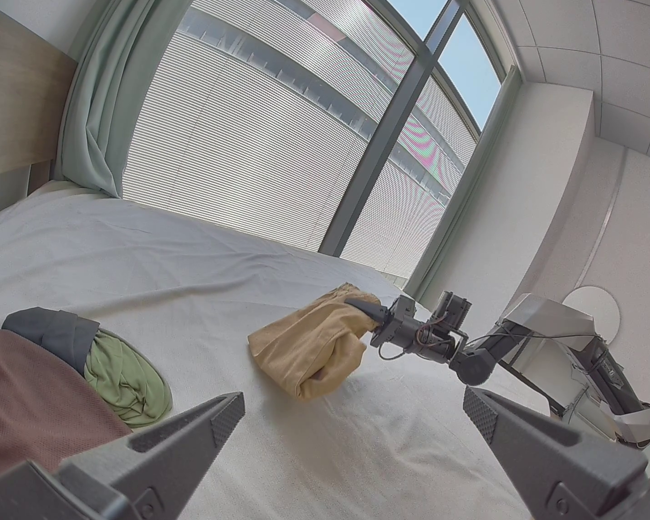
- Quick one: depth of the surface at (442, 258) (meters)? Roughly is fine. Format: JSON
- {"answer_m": 2.1}
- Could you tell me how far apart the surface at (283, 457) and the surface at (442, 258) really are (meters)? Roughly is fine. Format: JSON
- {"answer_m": 2.2}
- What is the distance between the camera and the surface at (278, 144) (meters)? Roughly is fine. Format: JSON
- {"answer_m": 1.2}
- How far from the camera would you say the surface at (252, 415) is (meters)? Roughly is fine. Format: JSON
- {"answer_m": 0.3}
